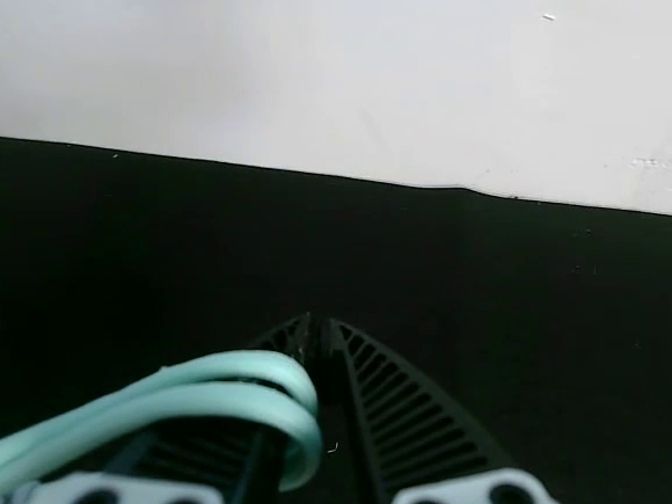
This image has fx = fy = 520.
I'd like the distance from the camera to pixel [590, 495]. 32.7 cm
Q: distance between pixel [521, 38] and pixel [201, 70]? 21.4 cm
If you stretched a string from pixel [489, 103] straight to pixel [95, 316], how long would it be? 32.2 cm
For this image, determine the depth of pixel [479, 74]. 35.7 cm
How far from the camera would you say pixel [521, 38] is? 33.4 cm
